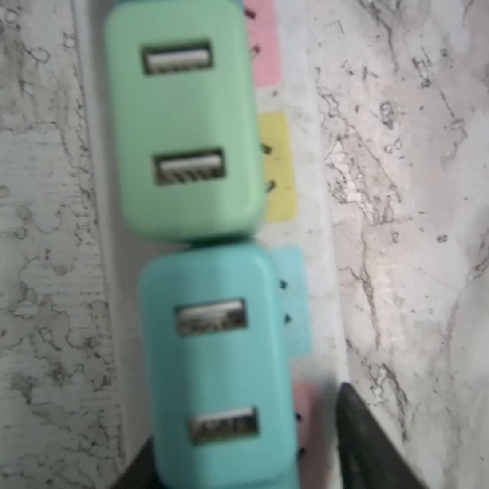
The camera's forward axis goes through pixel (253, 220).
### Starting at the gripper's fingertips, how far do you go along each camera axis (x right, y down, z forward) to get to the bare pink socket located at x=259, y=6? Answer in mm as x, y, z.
(-2, -121, 5)

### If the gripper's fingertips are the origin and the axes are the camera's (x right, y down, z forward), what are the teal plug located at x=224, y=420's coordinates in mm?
(-7, -19, -41)

